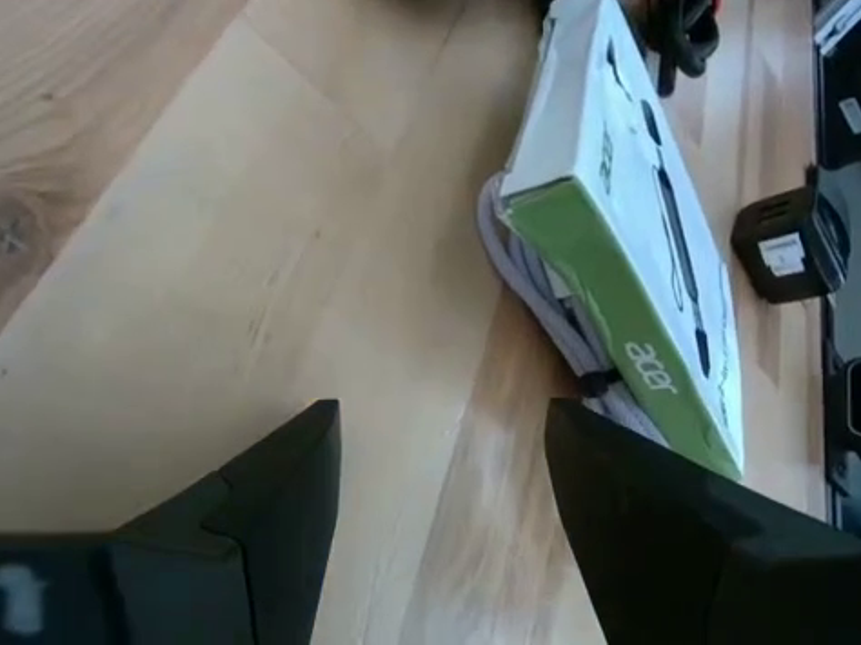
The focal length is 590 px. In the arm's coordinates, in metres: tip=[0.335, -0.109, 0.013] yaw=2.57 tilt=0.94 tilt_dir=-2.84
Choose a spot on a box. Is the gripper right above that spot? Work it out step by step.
Box: pixel (631, 208)
Where the gripper would land: (390, 435)
Offset right in the picture ~ 0.031 m
Offset up in the picture ~ 0.046 m
Picture right, in the arm's axes = (cos(yaw), sin(yaw)) = (cos(2.57), sin(2.57)) = (-0.841, 0.541)
Picture up, in the arm's axes = (-sin(yaw), cos(yaw)) = (-0.541, -0.841)
Move = offset right * picture right + offset up * picture up = 0.031 * (-0.841, 0.541) + 0.046 * (-0.541, -0.841) = (-0.051, -0.022) m
Goal = tip + move = (0.335, -0.109) + (-0.051, -0.022) = (0.284, -0.131) m
Distance to move = sqrt((-0.051)**2 + (-0.022)**2) = 0.056 m
Lined up (within 0.02 m)? 0.056 >= 0.02, so no
